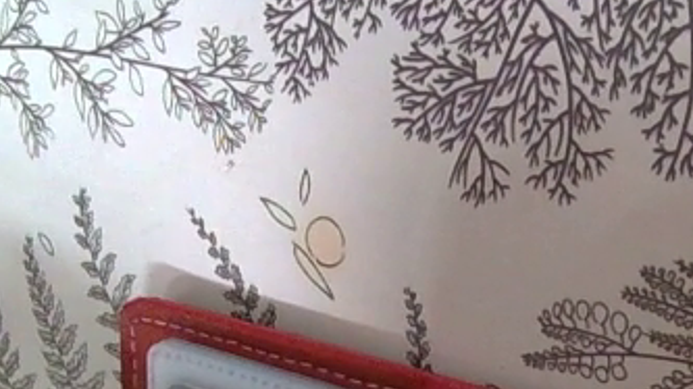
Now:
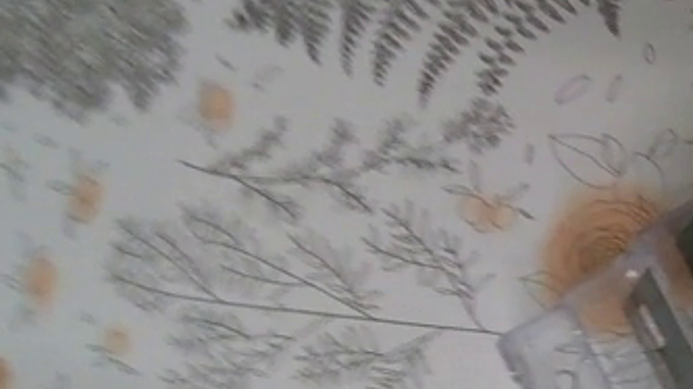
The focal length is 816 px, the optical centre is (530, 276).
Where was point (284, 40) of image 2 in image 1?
out of view
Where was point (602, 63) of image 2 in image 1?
out of view
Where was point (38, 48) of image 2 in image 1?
out of view
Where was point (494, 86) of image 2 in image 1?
out of view
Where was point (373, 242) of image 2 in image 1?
out of view
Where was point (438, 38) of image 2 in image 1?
out of view
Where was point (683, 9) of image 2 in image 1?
out of view
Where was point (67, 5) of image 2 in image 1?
out of view
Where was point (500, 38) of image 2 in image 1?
out of view
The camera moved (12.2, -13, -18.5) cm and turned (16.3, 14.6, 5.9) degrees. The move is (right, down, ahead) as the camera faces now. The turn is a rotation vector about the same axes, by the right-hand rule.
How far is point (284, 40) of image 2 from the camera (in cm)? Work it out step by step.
Match in image 1: out of view, so can't triangulate
Depth ≈ 28.5 cm
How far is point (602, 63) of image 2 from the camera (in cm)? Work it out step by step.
Match in image 1: out of view, so can't triangulate
Depth ≈ 25.8 cm
